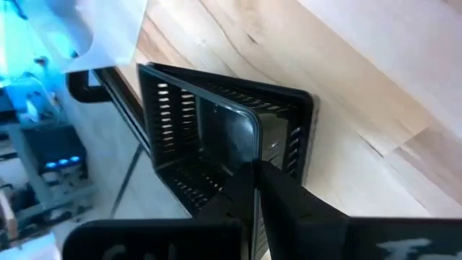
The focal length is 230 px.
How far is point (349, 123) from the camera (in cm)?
17.2
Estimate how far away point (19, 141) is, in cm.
278.0
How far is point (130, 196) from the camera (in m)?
2.457
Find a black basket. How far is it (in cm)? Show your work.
Location: (227, 122)
Opposite edges: (149, 135), (304, 163)
Size in the image = sqrt((304 - 149)^2 + (163 - 135)^2) = 158 px
Physical size ≈ 14.5 cm
Depth = focal length * physical size / size in the image = 230 * 14.5 / 158 = 21.1 cm
